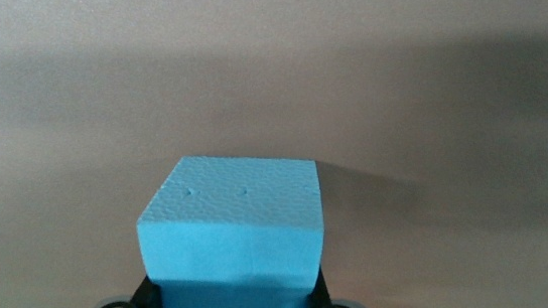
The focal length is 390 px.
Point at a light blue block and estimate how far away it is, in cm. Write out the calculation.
Pixel: (231, 229)
Edges: (144, 263), (317, 268)
Size in pixels = √((317 − 144)² + (268 − 263)²) = 173 px
True size ≈ 5.5 cm
Depth = focal length × true size / size in pixels = 390 × 5.5 / 173 = 12.4 cm
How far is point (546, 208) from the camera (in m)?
0.169
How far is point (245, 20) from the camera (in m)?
0.152
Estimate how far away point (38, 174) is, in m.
0.184
